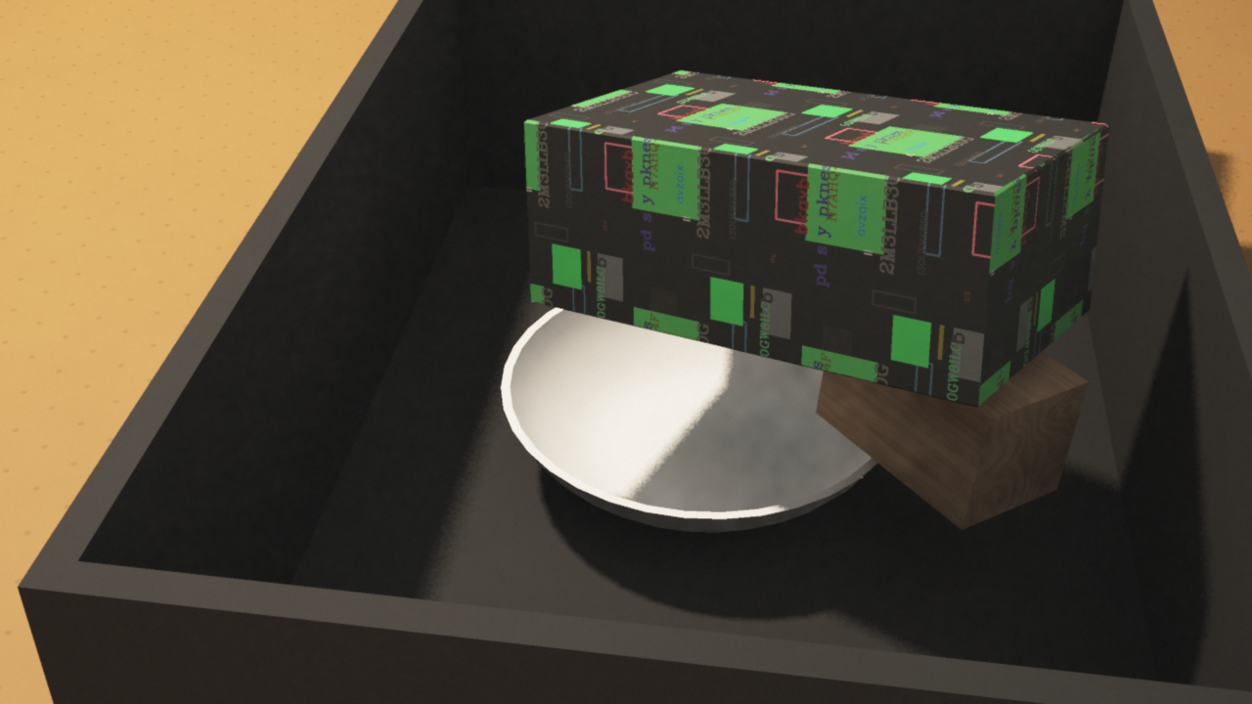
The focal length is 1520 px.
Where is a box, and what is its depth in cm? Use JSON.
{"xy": [820, 226], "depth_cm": 43.6}
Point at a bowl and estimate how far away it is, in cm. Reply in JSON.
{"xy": [674, 425], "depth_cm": 56.9}
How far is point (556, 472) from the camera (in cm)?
50.2
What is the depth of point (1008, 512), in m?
0.539
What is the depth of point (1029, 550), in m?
0.523
